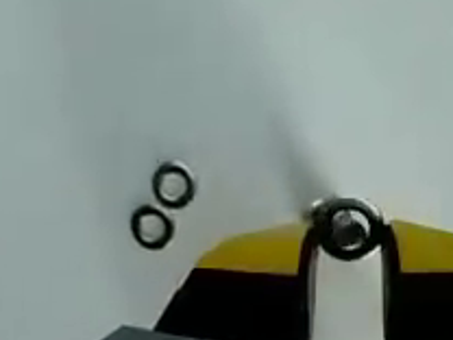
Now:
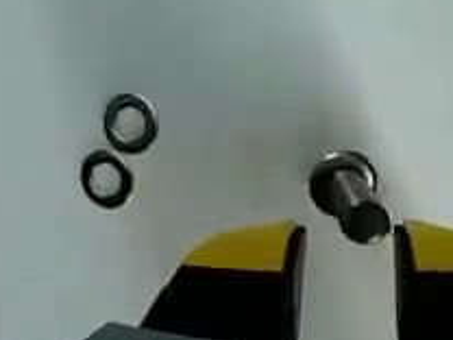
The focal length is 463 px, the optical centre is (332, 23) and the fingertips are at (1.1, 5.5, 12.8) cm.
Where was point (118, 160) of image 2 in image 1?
[163, 213]
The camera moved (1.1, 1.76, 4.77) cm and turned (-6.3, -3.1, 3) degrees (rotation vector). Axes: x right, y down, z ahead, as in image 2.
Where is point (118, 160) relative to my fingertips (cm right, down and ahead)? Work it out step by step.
Match in image 1: (163, 213)
Lens distortion: significant, but it mostly cancels in the depth
With the camera's turn undone = (163, 213) rotated by (6.3, 3.1, -3) degrees = (205, 161)
Parallax in x = 205 - 118 = 87 px
Pixels from centre = 205 - 332 = -127 px
Depth = (focal length * move right - pixels from centre * move ahead) / parallax = (463 * 1.1 - (-127) * 4.77) / 87 = (509.3 - (-605.79)) / 87 = 1115.09 / 87 = 12.8 cm
Right of the camera: about -6.6 cm
Down from the camera: about 4.3 cm
Offset = (right, down, depth) - fingertips = (-6.6, 4.3, 12.8) - (1.1, 5.5, 12.8) = (-7.7, -1.2, 0.0) cm
Would closing now pinch that exact spot? no
